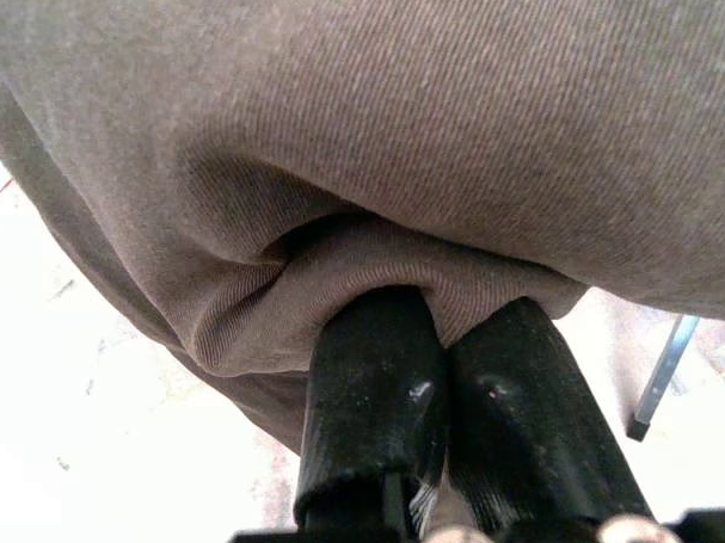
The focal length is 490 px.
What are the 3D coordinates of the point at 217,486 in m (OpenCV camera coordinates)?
(-0.225, 0.331, 0.731)

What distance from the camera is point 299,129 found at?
0.178 feet

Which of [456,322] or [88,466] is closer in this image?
[456,322]

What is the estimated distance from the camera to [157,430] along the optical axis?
0.796 m

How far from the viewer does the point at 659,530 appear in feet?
0.186

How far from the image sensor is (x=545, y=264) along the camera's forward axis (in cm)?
6.4

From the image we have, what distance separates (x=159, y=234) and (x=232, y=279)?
15 millimetres

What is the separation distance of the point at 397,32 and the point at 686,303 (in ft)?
0.201

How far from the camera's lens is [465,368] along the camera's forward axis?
0.060 metres

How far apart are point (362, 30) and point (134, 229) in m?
0.054

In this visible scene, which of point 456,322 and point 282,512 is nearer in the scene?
point 456,322

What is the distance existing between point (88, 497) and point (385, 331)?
0.875 m

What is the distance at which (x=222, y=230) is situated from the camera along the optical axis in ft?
0.220

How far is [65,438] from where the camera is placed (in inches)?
31.47

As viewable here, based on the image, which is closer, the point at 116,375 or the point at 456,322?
the point at 456,322

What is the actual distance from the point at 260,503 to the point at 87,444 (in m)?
0.322

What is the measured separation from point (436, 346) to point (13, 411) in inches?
40.62

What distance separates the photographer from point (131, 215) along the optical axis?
0.080m

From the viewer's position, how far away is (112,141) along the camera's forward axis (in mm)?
72

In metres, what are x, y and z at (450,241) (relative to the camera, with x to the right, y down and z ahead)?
(0.011, -0.004, 0.063)

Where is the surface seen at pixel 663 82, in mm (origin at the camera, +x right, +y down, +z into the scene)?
(34, -21, 53)
